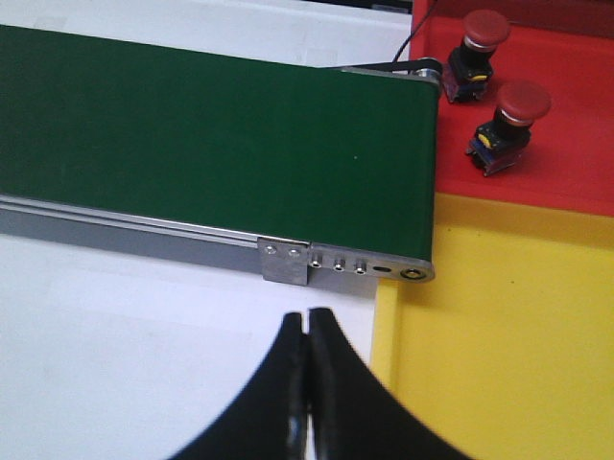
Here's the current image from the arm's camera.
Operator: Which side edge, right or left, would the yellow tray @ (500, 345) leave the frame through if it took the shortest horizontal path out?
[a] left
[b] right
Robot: [b] right
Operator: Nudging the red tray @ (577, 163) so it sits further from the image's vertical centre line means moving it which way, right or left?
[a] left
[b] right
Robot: [b] right
